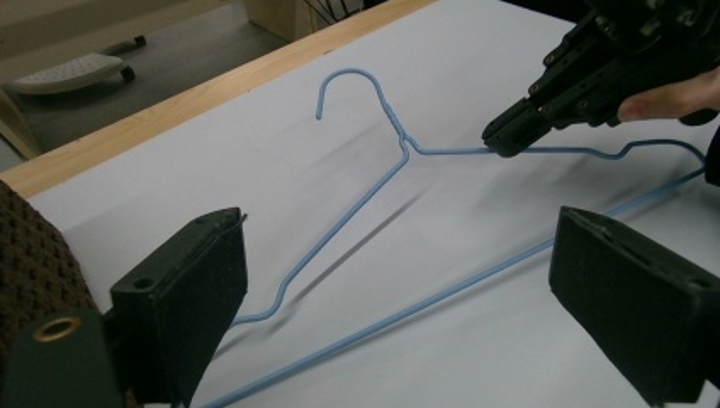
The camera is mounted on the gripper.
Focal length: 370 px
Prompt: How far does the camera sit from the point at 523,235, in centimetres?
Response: The point at 523,235 sits about 27.4 centimetres away.

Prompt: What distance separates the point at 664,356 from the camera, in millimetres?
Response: 63 millimetres.

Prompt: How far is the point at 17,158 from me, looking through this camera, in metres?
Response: The depth is 1.137 metres.

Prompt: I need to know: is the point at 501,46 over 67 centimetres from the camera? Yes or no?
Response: No

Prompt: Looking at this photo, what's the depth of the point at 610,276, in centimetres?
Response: 7.4 centimetres.

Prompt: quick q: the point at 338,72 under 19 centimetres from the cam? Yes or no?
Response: No

